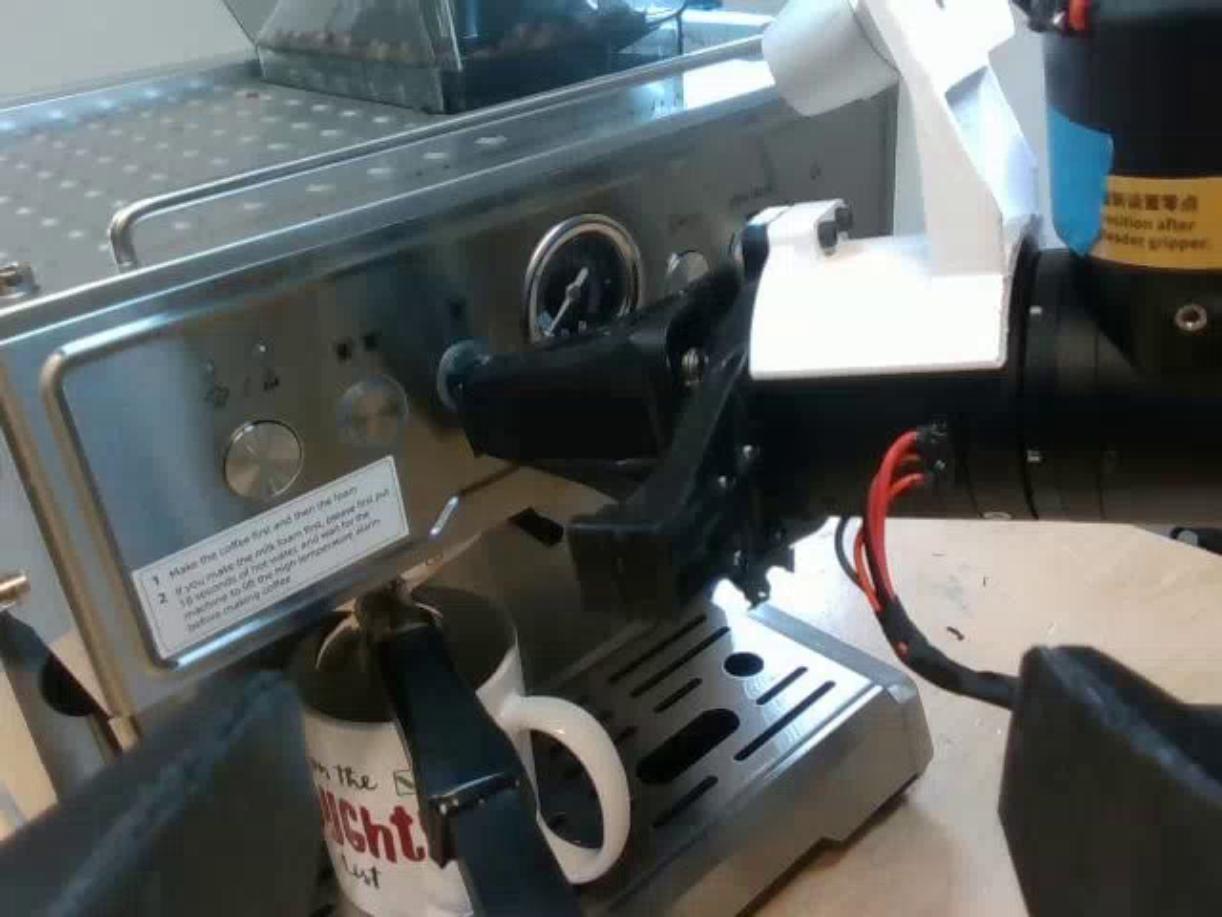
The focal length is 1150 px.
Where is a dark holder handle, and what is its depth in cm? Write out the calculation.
Pixel: (447, 765)
Edges: (419, 799), (520, 758)
Apparent span = √((520 - 419)² + (799 - 758)²) = 109 px
Actual span ≈ 2.6 cm
Depth = focal length × actual span / apparent span = 1150 × 2.6 / 109 = 27.4 cm
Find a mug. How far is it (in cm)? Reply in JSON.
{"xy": [354, 782], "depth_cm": 38.6}
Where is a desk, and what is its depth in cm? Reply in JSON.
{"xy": [1091, 593], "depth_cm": 65.7}
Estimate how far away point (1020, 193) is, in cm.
22.4
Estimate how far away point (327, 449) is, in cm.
28.2
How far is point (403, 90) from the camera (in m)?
0.370
